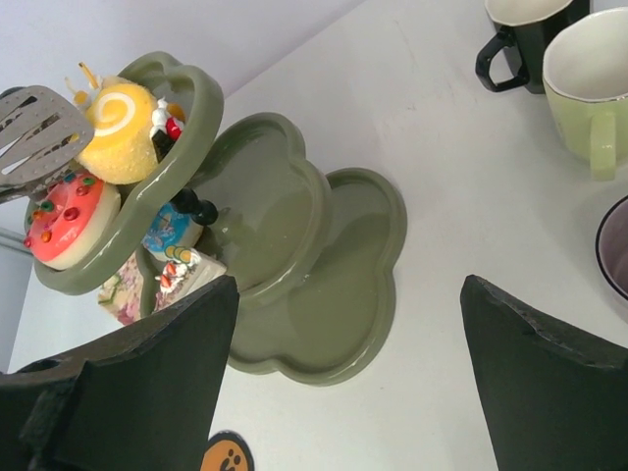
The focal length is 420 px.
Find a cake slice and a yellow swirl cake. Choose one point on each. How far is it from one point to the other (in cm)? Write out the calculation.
Cake slice: pixel (184, 275), depth ≈ 35.0 cm
Yellow swirl cake: pixel (120, 119), depth ≈ 25.8 cm
Difference across the image ≈ 10.5 cm
Depth difference = 35.0 − 25.8 = 9.2 cm
Distance = √(difference across the image² + depth difference²) = √(10.5² + 9.2²) = 14.0 cm
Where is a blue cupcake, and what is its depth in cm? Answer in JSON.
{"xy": [170, 228], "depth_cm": 38.2}
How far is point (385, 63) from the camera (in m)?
0.576
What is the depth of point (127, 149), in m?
0.255
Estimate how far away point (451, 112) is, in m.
0.486
